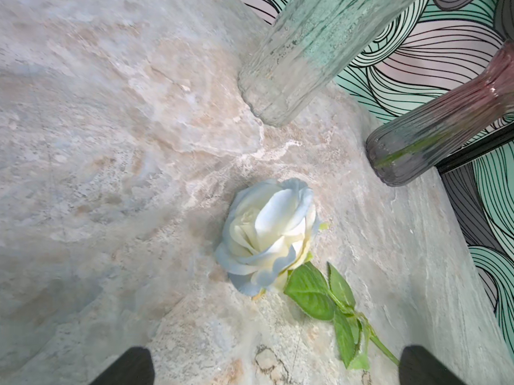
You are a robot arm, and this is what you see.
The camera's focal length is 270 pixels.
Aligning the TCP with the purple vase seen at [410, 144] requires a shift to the right.
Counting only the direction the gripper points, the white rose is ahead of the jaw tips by 94 mm.
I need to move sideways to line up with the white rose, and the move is 3 mm to the left.
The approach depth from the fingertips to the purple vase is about 357 mm.
